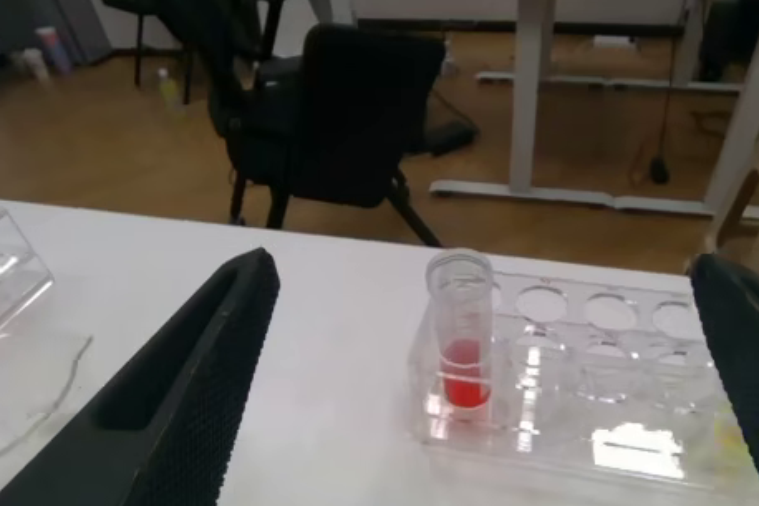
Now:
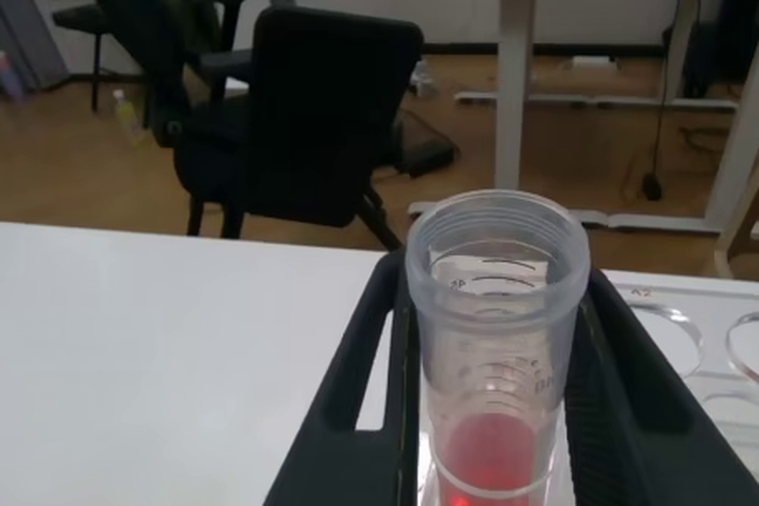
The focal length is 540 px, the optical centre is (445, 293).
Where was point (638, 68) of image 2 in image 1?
[657, 49]
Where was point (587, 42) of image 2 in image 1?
[608, 21]
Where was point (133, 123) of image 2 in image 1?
[176, 100]
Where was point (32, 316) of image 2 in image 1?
[192, 283]
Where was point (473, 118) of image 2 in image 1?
[493, 98]
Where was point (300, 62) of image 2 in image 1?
[341, 71]
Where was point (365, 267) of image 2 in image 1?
[399, 257]
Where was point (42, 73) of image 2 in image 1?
[88, 48]
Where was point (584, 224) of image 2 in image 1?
[591, 205]
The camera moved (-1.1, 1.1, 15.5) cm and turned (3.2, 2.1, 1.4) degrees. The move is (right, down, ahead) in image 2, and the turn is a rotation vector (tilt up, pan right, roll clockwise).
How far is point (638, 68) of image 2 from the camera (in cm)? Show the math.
In image 1: (657, 49)
Lens distortion: small
Corrected for the turn = (657, 49) rotated by (-3.2, -2.1, -1.4) degrees = (624, 83)
Disparity in y = 83 - 68 = 15 px
Pixels from centre = 83 - 293 = -210 px
Depth = (focal length * move down - pixels from centre * move ahead) / disparity = (540 * 1.1 - (-210) * 15.5) / 15 = (594 - (-3255)) / 15 = 3849 / 15 = 256.6 cm
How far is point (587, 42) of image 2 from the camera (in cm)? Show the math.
In image 1: (608, 21)
Lens distortion: small
Corrected for the turn = (608, 21) rotated by (-3.2, -2.1, -1.4) degrees = (577, 57)
Disparity in y = 57 - 42 = 15 px
Pixels from centre = 57 - 293 = -236 px
Depth = (focal length * move down - pixels from centre * move ahead) / disparity = (540 * 1.1 - (-236) * 15.5) / 15 = (594 - (-3658)) / 15 = 4252 / 15 = 283.5 cm
